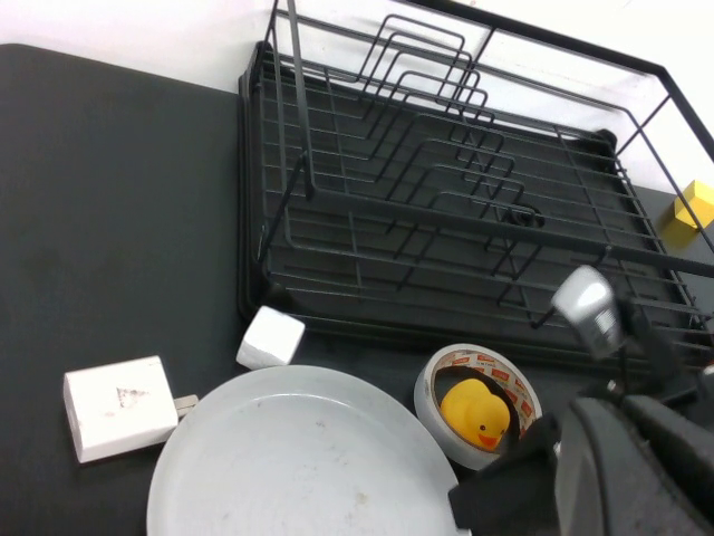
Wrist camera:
Of the white cube located at column 270, row 338 and the charger located at column 117, row 408, the smaller one in real life is the white cube.
To place the yellow duck located at column 479, row 412 at the charger located at column 117, row 408, the robot would have to move it horizontally to the left in the image.
If the robot picked up the charger located at column 117, row 408, it would carry it to the white cube located at column 270, row 338 by moving it to the right in the frame.
